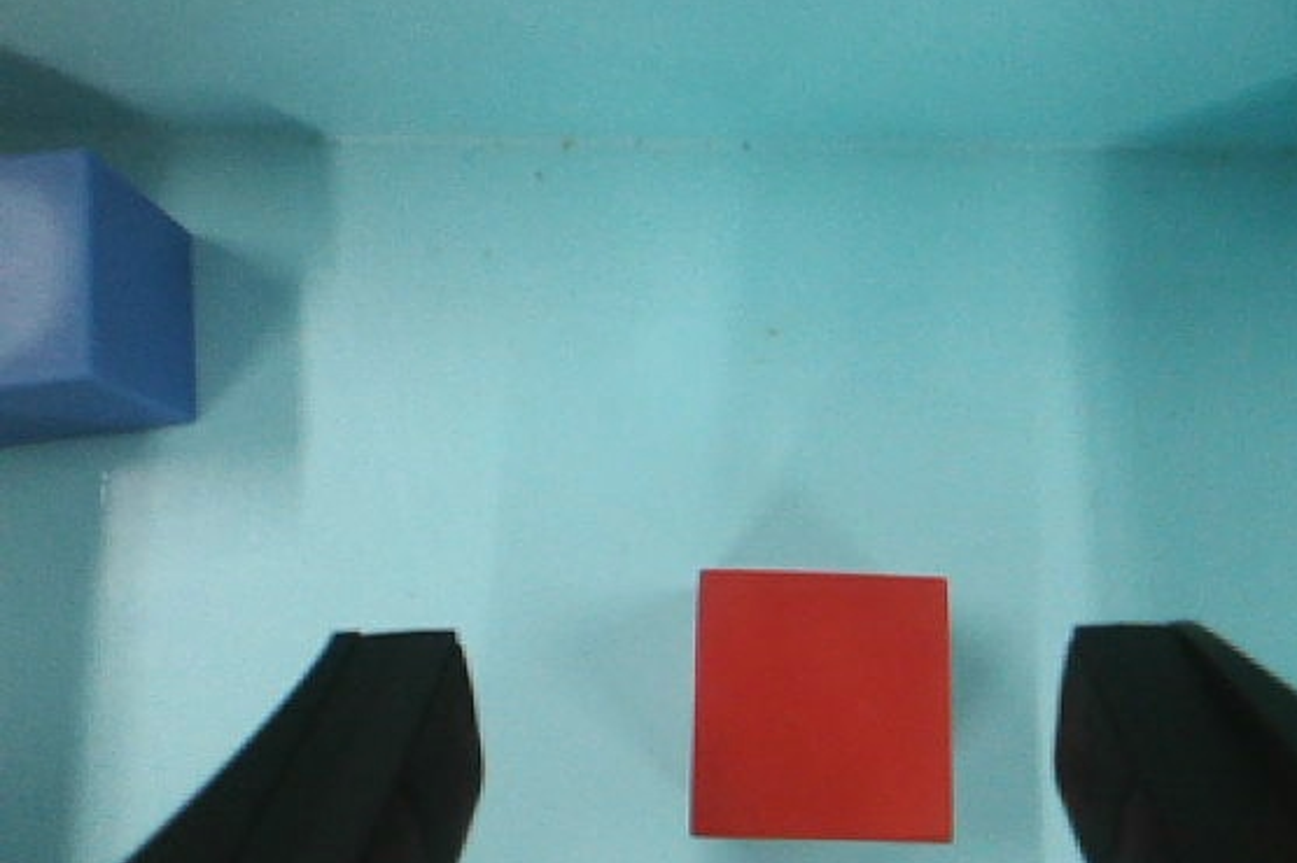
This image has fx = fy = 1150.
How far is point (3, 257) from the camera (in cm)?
17.0
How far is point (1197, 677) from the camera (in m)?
0.10
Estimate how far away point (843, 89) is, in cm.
20.3
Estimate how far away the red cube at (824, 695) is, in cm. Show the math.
Real size ≈ 3.5 cm
Opposite edges: (821, 839), (828, 575)
Size in the image = √((828 - 821)² + (839 - 575)²) = 264 px
Depth = focal length × real size / size in the image = 1150 × 3.5 / 264 = 15.2 cm
